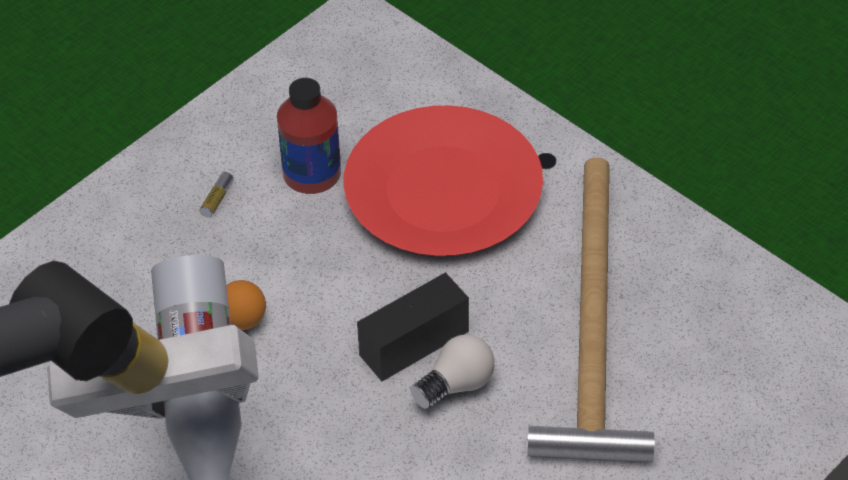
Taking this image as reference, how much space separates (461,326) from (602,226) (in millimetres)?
175

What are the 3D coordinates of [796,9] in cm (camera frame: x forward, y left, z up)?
(309.5, -56.0, 34.7)

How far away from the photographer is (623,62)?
303.0 cm

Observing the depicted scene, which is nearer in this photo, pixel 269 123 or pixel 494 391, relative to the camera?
pixel 494 391

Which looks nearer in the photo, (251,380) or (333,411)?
(251,380)

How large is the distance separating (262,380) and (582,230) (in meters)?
0.340

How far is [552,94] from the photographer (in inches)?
117.78

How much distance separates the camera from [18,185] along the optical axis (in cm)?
289.7

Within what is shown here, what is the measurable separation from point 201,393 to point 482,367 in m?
0.308

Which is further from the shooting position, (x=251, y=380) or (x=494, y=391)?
(x=494, y=391)

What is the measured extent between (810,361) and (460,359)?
32.5 cm

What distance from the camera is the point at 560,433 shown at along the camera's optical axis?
5.917 feet

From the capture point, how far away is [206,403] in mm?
1625

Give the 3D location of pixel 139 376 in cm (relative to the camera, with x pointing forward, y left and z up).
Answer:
(149.1, 20.6, -9.9)

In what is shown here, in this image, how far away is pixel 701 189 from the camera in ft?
9.418

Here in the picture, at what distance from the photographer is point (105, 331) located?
1.392 m

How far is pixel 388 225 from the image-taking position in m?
1.977

